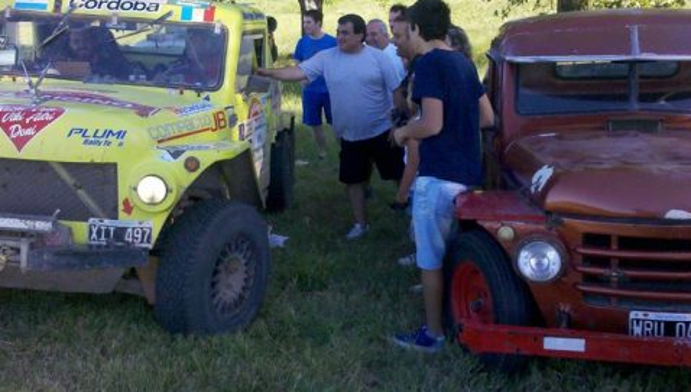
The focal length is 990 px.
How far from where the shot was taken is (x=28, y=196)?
15.6 ft

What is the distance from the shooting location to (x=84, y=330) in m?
5.12

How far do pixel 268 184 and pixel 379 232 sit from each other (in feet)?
3.01

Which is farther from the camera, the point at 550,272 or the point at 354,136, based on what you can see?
the point at 354,136

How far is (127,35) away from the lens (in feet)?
19.4

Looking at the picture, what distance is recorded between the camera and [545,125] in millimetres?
5459

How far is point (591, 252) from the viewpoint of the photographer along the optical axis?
418 centimetres

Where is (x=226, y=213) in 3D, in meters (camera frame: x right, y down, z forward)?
(-0.61, 0.09, 5.05)

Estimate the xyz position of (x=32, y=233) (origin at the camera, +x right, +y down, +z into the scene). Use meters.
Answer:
(-1.48, 0.18, 4.65)

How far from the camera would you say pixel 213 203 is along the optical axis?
5125 millimetres

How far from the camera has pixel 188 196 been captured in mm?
5288

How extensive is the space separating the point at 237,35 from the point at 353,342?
209cm

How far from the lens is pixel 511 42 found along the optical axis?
5766 millimetres

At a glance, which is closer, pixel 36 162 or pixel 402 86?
pixel 36 162

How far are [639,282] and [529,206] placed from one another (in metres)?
0.58

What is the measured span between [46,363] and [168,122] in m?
1.34

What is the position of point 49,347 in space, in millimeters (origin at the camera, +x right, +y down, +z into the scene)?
(-1477, 758, 4934)

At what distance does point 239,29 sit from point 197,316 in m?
2.02

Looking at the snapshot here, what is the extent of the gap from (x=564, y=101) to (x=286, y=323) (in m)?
1.96

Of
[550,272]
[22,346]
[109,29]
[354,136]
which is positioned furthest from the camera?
[354,136]

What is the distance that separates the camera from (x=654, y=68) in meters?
5.45

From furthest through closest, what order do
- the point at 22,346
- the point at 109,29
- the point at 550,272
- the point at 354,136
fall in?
1. the point at 354,136
2. the point at 109,29
3. the point at 22,346
4. the point at 550,272

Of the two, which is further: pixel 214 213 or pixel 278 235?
pixel 278 235
